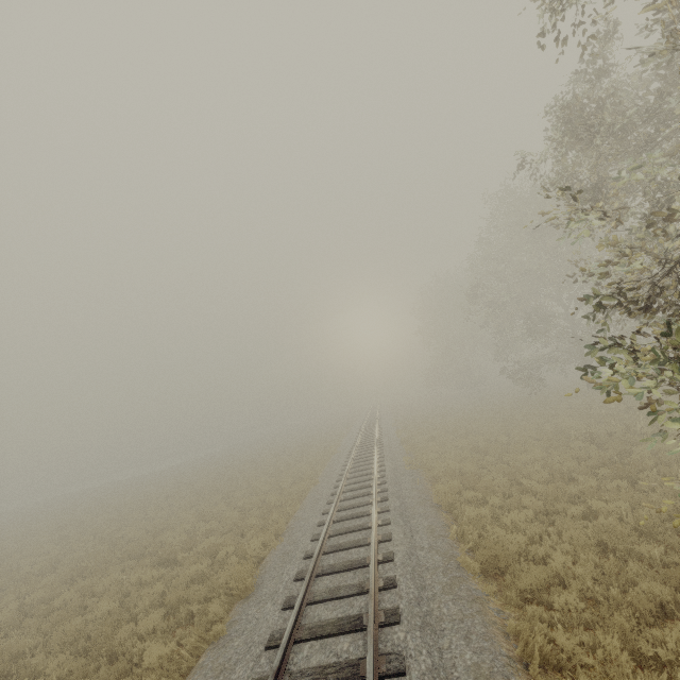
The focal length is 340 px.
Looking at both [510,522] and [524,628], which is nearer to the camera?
[524,628]

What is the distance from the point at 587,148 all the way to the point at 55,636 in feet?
62.3

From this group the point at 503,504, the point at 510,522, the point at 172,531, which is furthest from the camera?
the point at 172,531

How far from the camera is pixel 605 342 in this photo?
477cm

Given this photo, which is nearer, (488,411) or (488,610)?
(488,610)

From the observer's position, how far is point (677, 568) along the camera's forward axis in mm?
6164

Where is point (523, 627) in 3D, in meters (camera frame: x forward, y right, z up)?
(5.64, 3.04, -4.77)

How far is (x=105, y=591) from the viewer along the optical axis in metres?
11.5

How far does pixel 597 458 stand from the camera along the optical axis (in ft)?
39.0

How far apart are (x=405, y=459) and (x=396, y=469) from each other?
68 centimetres

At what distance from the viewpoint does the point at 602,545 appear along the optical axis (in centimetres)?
765

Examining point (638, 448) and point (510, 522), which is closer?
point (510, 522)

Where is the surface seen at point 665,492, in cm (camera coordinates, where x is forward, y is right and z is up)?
(888, 851, -398)

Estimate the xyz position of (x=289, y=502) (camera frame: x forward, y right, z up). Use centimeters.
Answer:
(1603, -238, -764)

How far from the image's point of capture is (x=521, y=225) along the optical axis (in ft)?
82.2

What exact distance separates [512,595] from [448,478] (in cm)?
770

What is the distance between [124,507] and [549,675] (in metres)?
28.8

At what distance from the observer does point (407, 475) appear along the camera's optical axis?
15516mm

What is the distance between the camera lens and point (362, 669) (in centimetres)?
509

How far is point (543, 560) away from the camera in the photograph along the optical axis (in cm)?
760

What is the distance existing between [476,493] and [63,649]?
1204cm

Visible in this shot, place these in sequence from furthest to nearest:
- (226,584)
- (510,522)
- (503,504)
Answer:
(503,504)
(226,584)
(510,522)

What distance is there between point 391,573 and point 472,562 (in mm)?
1795
